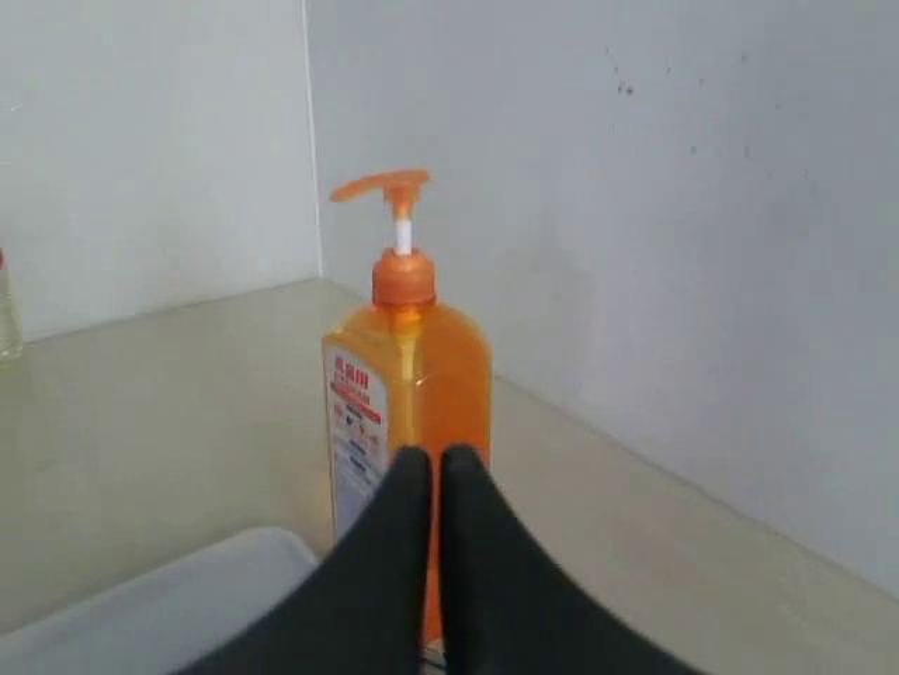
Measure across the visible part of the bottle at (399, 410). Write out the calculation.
Physical size ~ 10.2 cm
Endpoints: (326, 410), (489, 410)
Apparent size = 489 - 326 = 163 px
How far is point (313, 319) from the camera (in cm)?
90.5
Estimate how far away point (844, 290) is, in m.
0.43
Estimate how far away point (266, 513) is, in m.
0.54
